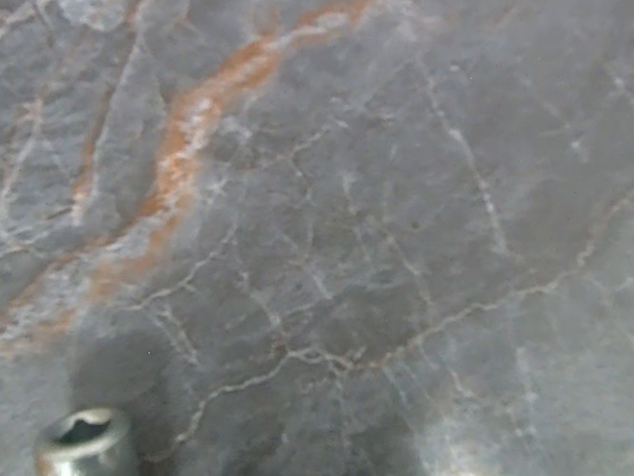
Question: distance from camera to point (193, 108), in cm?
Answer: The depth is 8.8 cm.

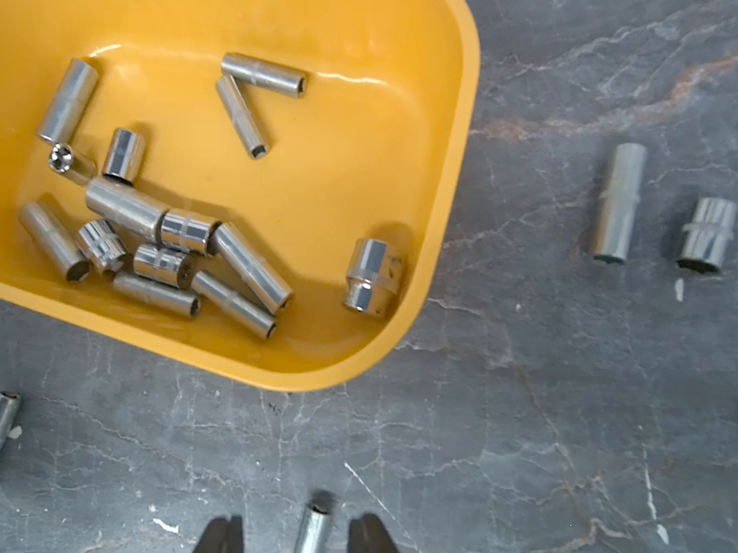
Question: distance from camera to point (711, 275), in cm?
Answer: The depth is 22.0 cm.

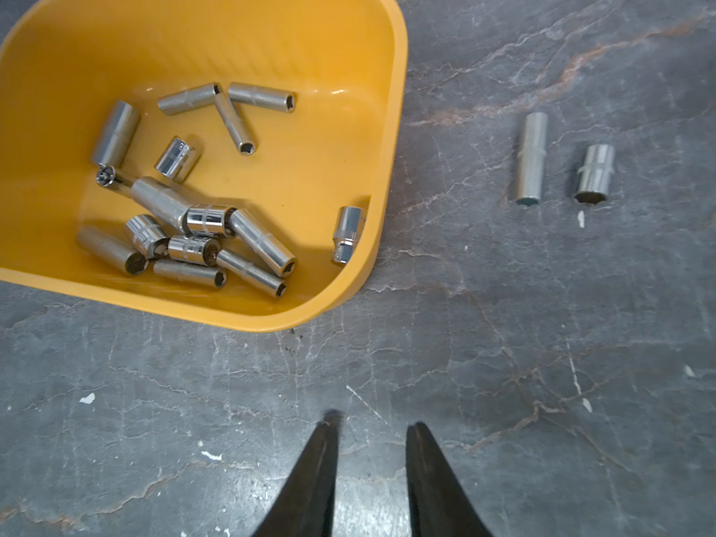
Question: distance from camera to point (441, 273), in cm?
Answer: The depth is 17.1 cm.

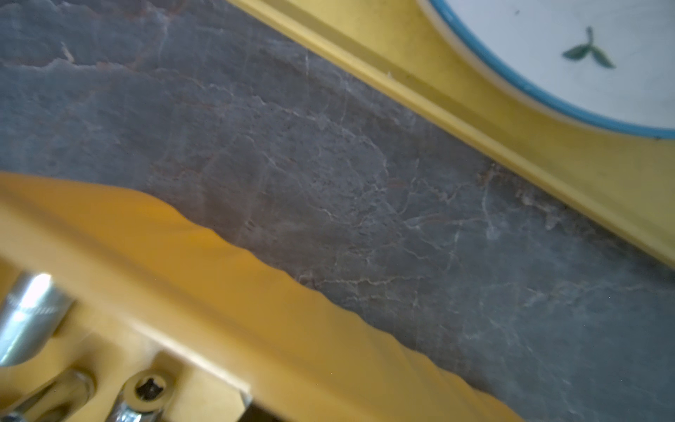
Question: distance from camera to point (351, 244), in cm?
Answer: The depth is 9.8 cm.

